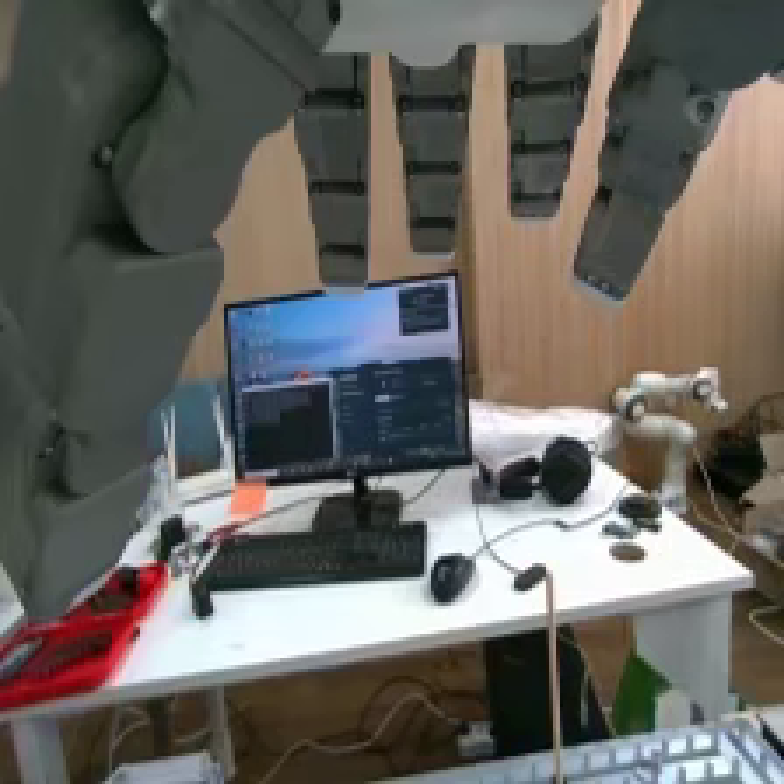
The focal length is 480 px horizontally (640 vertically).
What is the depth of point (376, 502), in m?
1.14
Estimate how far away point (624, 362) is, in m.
2.78
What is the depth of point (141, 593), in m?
0.90
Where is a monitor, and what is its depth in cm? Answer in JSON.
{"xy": [372, 383], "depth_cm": 108.8}
